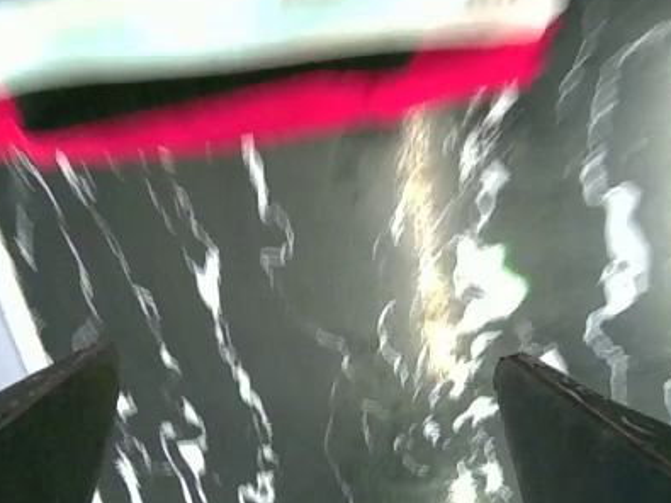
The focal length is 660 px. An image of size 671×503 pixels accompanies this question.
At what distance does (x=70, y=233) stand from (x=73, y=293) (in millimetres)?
33

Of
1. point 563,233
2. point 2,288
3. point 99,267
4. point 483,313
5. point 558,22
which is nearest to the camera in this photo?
point 558,22

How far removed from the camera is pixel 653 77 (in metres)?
0.232

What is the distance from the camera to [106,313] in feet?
1.091

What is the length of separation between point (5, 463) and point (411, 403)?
0.233 metres

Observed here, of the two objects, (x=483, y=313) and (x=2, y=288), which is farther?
(x=2, y=288)

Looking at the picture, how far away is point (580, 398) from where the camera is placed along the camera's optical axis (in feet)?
0.360

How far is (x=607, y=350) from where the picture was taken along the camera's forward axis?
274 mm

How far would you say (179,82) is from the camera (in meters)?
0.233

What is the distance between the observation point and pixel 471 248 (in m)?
0.272

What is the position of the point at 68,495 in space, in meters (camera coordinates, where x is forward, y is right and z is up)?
(0.118, -0.049, -0.045)

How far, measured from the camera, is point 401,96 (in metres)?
0.220

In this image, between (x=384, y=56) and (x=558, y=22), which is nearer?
(x=384, y=56)

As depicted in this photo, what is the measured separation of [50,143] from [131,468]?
8.08 inches

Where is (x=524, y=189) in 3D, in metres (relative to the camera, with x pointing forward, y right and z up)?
(0.258, 0.072, 0.024)

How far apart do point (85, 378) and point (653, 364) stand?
0.231m

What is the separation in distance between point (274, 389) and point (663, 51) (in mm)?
218

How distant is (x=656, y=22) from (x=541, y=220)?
78mm

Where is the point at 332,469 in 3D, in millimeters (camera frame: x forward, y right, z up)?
(336, -2, -112)

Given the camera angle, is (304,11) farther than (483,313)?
No

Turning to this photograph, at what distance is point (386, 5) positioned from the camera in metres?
0.201

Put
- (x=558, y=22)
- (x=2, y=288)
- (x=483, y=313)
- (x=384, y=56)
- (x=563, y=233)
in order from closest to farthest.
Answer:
1. (x=384, y=56)
2. (x=558, y=22)
3. (x=563, y=233)
4. (x=483, y=313)
5. (x=2, y=288)

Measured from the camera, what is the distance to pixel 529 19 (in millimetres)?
194
